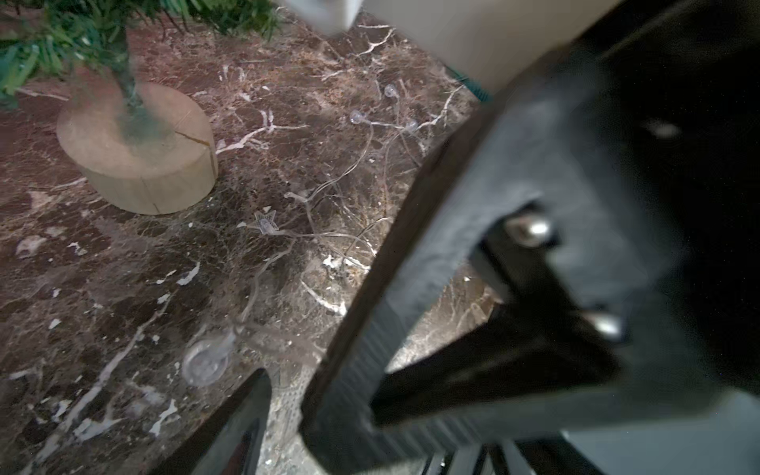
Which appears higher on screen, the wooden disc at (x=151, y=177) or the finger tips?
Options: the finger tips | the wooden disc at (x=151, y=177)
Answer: the wooden disc at (x=151, y=177)
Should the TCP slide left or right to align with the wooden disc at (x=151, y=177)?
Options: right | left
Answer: left
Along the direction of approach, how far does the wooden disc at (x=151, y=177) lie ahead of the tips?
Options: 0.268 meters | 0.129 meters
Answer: 0.129 meters
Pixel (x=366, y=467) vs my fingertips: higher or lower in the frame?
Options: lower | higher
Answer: lower
